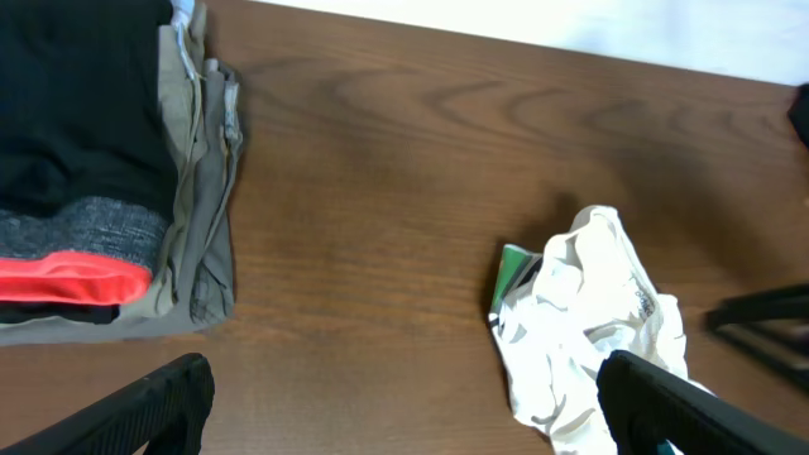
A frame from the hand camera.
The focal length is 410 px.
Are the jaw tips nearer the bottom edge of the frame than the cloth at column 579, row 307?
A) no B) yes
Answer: B) yes
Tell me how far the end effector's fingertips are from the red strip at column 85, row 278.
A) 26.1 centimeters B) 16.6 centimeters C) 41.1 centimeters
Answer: A) 26.1 centimeters
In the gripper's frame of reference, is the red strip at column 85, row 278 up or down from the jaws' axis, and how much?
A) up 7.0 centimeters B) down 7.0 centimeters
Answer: B) down 7.0 centimeters
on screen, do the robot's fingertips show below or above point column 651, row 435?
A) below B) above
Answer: B) above
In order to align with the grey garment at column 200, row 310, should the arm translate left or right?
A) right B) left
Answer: B) left
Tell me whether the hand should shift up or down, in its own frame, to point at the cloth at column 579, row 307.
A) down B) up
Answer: A) down
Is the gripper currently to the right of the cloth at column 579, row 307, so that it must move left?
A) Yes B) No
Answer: B) No
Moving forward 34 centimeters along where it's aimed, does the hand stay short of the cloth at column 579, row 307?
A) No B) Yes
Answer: A) No
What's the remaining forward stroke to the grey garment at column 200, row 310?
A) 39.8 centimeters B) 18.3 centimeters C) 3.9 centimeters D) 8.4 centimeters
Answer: B) 18.3 centimeters
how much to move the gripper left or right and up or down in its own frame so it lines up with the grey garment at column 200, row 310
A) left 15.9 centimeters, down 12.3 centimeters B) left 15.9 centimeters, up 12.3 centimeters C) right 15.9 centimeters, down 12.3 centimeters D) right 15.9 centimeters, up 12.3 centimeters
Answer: A) left 15.9 centimeters, down 12.3 centimeters
